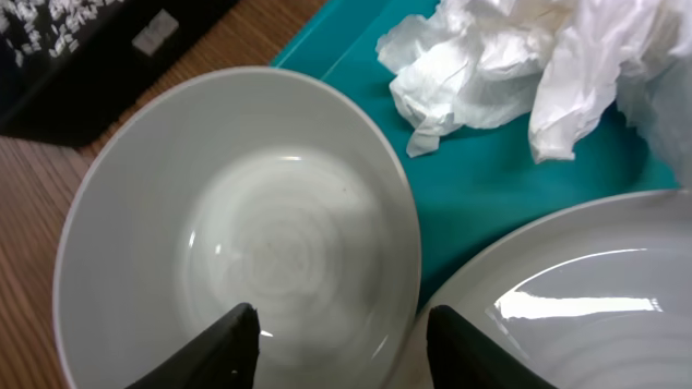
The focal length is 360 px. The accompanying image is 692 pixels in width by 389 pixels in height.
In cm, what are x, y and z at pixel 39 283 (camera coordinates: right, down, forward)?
(-16.0, 4.7, 18.1)

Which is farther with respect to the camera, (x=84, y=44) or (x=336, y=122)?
(x=84, y=44)

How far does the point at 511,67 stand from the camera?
10.4cm

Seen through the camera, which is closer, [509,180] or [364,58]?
[509,180]

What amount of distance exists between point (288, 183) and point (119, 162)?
60mm

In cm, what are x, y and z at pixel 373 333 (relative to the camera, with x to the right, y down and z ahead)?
(1.0, 4.9, 12.4)

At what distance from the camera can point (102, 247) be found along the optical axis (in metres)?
0.124

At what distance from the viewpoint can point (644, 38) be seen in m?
0.090

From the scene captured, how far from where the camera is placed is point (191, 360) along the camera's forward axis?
6.3cm

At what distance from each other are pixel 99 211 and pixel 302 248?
0.240 ft

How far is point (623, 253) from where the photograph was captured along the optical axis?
4.49 inches

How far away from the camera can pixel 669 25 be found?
0.088m

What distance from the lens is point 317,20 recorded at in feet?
0.505

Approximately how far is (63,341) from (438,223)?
0.130 metres

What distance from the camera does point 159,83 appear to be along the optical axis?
0.191m

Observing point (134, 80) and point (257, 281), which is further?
point (134, 80)

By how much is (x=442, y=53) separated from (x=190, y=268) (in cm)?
12.7

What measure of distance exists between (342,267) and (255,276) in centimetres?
3.5

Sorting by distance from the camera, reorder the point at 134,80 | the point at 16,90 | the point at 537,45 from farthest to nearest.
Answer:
the point at 16,90
the point at 134,80
the point at 537,45

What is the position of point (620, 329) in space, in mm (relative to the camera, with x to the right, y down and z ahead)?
(87, 43, 112)

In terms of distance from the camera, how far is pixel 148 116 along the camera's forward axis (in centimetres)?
12.1

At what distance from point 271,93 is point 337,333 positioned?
3.54 inches

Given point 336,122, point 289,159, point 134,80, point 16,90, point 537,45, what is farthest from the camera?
point 16,90
